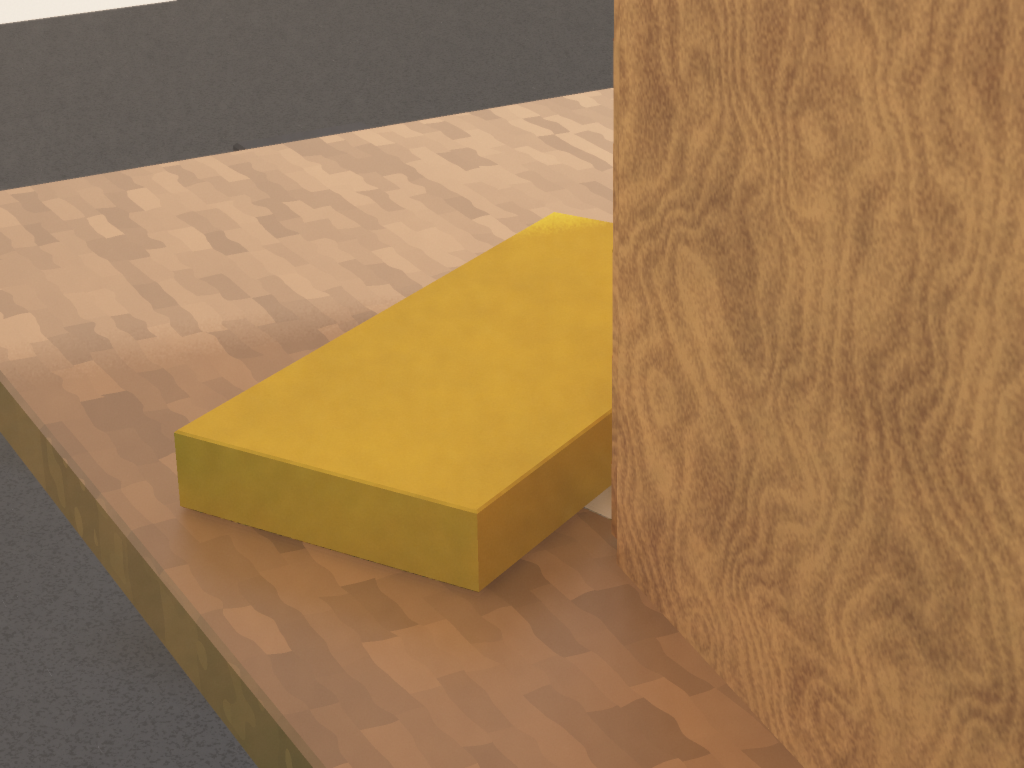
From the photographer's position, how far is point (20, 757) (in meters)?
2.262

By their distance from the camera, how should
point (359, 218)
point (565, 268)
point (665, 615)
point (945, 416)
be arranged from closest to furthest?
point (945, 416)
point (665, 615)
point (565, 268)
point (359, 218)

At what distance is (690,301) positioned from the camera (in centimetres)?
60.0

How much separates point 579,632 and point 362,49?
4.283 m

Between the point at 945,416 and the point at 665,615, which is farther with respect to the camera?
the point at 665,615

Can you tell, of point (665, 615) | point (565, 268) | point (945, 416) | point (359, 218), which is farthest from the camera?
point (359, 218)

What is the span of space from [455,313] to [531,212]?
20.0cm

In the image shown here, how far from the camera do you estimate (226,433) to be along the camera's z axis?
0.711 meters

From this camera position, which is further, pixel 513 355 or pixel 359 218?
pixel 359 218

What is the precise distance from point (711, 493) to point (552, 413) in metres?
0.123

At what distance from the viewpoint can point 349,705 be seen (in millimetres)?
612

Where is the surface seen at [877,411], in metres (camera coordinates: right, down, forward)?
(0.087, 0.007, 0.511)

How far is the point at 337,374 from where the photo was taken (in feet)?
2.473

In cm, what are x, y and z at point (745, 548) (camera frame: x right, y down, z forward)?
(6.4, 4.5, 59.3)

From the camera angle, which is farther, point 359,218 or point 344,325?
point 359,218

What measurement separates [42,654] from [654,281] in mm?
1948

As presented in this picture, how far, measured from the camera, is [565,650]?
63.8cm

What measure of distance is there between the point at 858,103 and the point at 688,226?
0.105 metres

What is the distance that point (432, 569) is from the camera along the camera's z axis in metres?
0.675

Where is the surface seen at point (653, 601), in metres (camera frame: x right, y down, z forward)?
(0.043, 0.067, 0.662)

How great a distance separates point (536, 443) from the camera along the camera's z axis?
700 millimetres

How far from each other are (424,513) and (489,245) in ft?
1.001

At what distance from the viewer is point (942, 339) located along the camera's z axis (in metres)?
0.478
